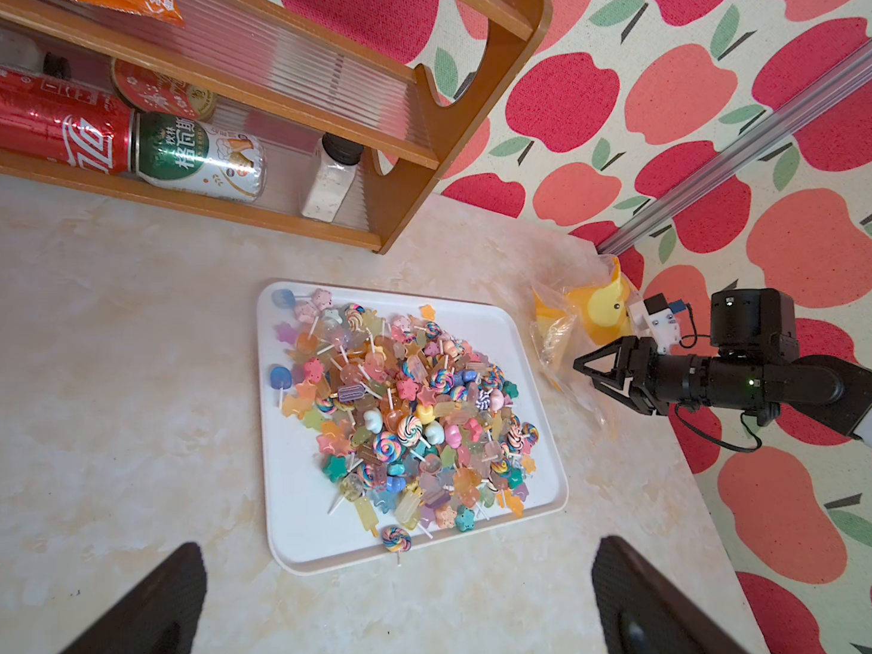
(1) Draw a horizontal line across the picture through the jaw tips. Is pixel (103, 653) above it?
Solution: no
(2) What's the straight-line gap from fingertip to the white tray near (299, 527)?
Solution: approximately 11.4 in
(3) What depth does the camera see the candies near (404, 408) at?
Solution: approximately 16.0 in
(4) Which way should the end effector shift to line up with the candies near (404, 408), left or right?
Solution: right
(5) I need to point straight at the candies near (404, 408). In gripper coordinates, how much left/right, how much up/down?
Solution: 0.4 in to the right, 6.3 in down
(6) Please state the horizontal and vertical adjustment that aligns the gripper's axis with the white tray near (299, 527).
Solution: 3.3 in to the left, 8.4 in down
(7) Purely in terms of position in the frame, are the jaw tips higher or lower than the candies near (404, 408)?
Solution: lower
